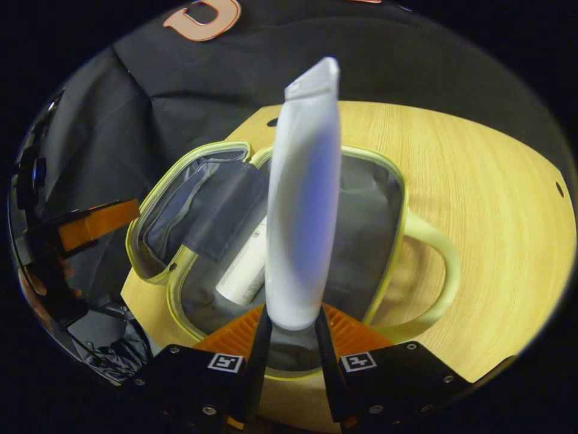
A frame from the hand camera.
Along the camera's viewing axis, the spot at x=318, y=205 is 8.3 centimeters out.
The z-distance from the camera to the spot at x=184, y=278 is 19.9 centimeters.
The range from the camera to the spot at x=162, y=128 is 57.6 centimeters.
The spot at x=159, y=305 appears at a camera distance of 26.3 centimeters.
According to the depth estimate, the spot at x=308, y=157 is 7.9 centimeters from the camera.
